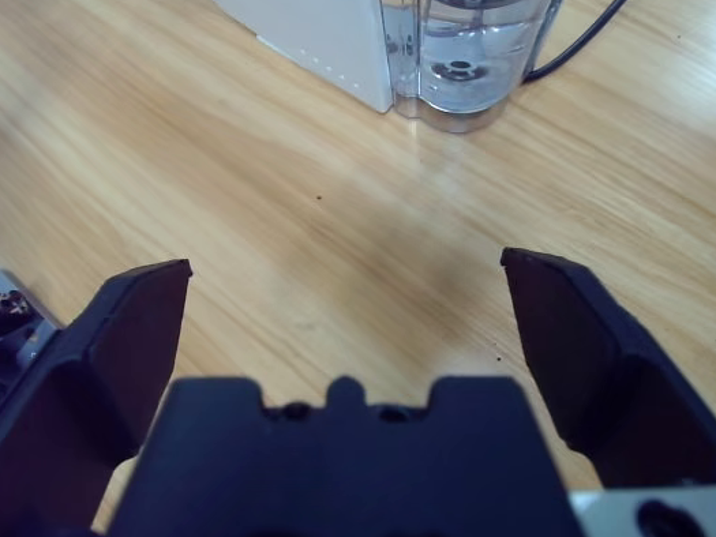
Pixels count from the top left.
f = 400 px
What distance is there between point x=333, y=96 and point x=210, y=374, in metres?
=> The distance is about 0.220 m.
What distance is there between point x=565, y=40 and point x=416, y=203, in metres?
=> The distance is about 0.148 m.
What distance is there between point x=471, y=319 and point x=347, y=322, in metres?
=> The distance is about 0.080 m.
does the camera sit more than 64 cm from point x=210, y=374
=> Nope.
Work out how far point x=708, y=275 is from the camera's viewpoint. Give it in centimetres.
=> About 24.3 cm.
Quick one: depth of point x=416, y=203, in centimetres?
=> I'd estimate 27.8 cm.
